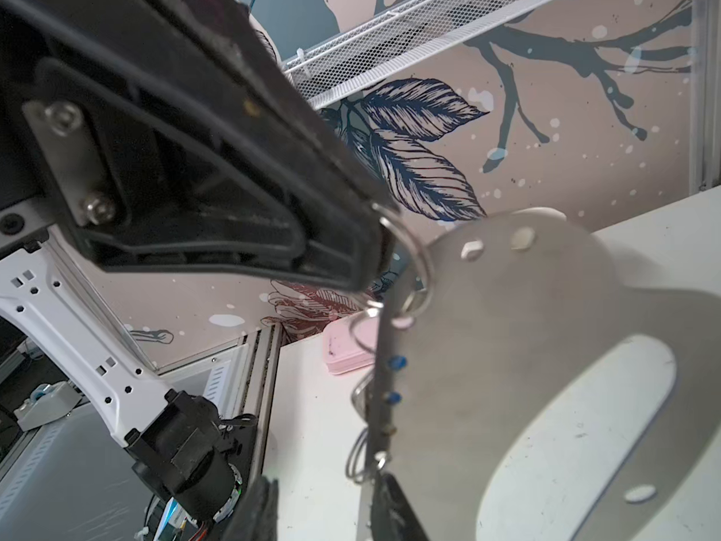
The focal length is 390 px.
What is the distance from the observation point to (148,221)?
3.67 inches

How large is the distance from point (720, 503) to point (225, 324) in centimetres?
66.5

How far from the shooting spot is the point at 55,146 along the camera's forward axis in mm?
77

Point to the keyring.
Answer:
(419, 259)

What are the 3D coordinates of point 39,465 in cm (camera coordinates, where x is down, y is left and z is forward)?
(32.1, 56.4, 62.5)

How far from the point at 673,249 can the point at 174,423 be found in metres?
0.620

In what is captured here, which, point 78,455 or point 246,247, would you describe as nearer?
point 246,247

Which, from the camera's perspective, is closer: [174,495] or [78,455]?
[174,495]

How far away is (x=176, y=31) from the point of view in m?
0.065

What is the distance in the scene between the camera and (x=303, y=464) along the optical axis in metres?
0.455

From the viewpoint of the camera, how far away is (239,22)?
0.236 feet

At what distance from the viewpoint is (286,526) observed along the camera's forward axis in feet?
1.311

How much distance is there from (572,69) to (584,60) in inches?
0.71

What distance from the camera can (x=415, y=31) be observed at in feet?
1.641

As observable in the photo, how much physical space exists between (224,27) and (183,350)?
76.8 centimetres

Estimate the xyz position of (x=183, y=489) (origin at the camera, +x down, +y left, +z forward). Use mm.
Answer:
(213, 185, 386)

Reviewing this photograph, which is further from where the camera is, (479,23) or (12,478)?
(12,478)

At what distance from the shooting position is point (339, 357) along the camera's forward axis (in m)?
0.540
